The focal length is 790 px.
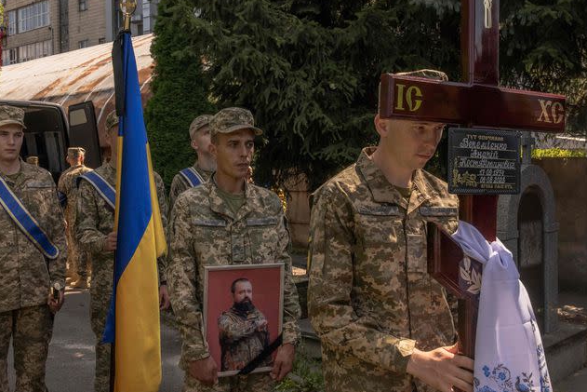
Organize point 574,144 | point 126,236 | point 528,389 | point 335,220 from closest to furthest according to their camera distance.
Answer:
1. point 528,389
2. point 335,220
3. point 126,236
4. point 574,144

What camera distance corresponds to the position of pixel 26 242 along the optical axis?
4.99 metres

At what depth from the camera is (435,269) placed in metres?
2.11

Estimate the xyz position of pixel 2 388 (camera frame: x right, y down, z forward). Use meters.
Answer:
(-1.78, 1.18, 4.83)

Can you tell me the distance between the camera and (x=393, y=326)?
2.59 metres

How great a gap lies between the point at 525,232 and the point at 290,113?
8.51 ft

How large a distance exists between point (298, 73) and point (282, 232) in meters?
4.25

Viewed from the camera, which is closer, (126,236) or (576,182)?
(126,236)

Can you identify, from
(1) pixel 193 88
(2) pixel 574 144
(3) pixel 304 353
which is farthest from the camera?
(2) pixel 574 144

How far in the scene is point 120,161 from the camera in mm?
4645

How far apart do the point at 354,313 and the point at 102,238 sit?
9.79ft

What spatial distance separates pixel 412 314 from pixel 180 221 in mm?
1518

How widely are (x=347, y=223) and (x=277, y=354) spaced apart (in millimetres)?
1384

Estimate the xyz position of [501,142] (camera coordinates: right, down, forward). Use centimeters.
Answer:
(61, -16, 234)

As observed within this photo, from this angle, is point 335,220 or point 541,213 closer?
point 335,220

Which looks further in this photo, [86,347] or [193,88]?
[193,88]

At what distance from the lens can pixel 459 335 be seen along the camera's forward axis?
229 centimetres

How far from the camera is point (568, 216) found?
1087 centimetres

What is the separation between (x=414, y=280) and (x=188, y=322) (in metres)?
1.34

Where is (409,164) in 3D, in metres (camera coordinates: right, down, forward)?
(0.38, -0.10, 2.60)

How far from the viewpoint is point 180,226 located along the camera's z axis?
378cm

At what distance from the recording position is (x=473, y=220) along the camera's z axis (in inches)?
91.0

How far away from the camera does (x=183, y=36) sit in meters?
8.54
